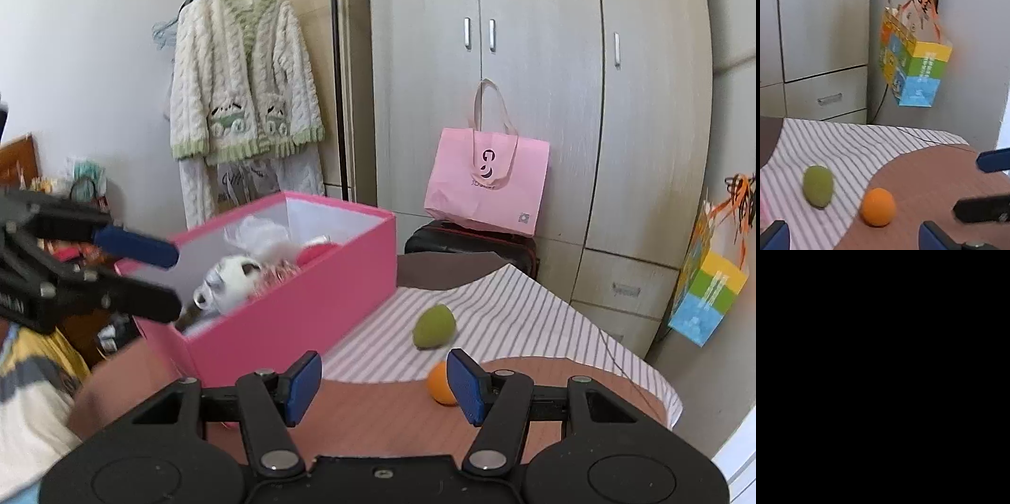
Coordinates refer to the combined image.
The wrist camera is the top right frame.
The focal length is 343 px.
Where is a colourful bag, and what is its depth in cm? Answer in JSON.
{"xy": [914, 67], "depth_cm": 85.1}
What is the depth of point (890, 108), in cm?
127.1
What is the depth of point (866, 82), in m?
1.34
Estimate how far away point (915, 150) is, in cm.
53.3
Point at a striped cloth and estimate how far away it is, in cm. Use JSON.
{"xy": [847, 149], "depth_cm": 53.8}
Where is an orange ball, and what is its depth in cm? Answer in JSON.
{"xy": [877, 208], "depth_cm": 37.9}
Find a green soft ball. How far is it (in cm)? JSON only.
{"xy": [818, 186], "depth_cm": 40.7}
